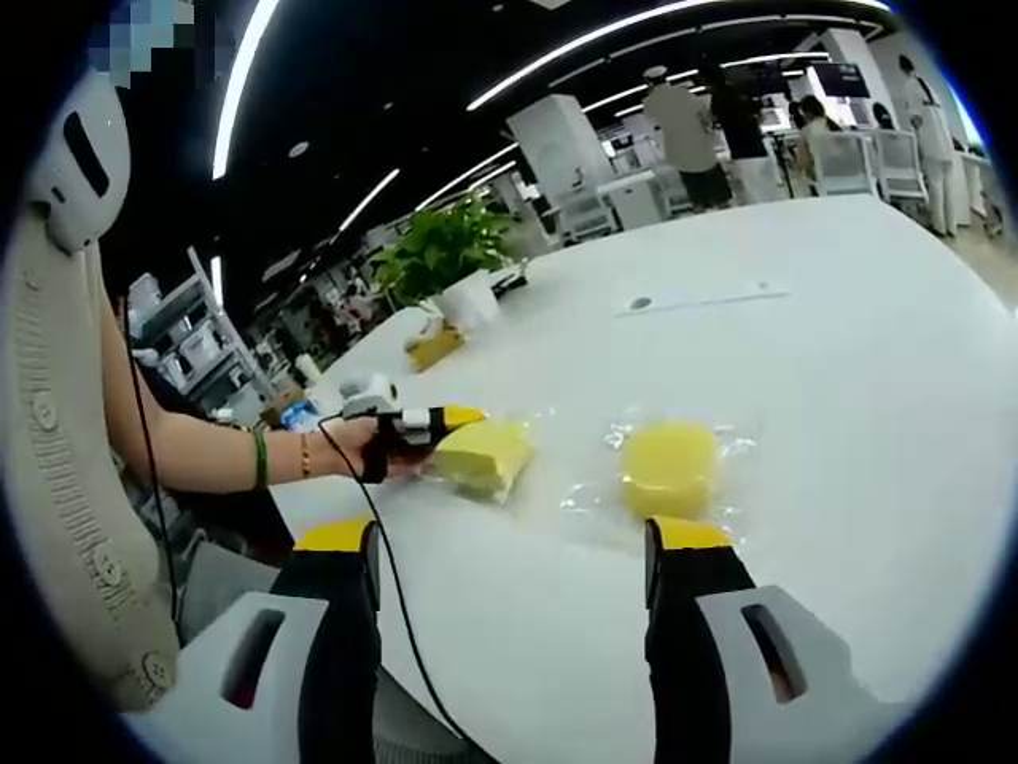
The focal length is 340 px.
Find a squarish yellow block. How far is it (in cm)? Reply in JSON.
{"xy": [482, 457], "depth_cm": 31.9}
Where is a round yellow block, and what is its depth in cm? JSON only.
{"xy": [670, 467], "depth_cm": 21.4}
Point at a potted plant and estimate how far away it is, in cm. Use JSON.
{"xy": [450, 268], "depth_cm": 74.8}
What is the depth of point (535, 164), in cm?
477.1
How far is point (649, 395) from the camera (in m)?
0.344
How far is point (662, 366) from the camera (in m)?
0.371
